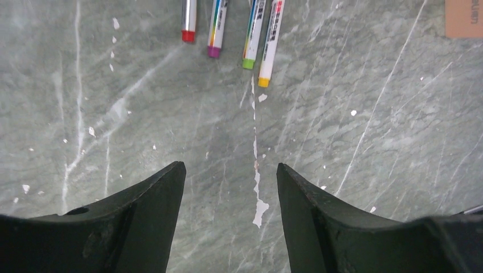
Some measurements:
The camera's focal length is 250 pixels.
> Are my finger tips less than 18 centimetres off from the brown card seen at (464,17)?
no
